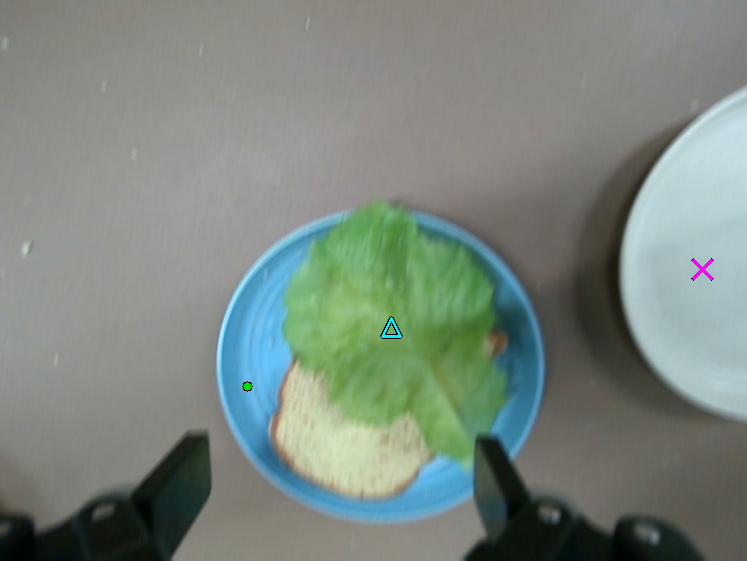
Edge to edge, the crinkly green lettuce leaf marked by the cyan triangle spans 14.6 centimeters.
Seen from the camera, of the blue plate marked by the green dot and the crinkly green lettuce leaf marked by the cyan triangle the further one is the blue plate.
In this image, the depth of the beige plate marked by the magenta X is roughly 27.4 centimeters.
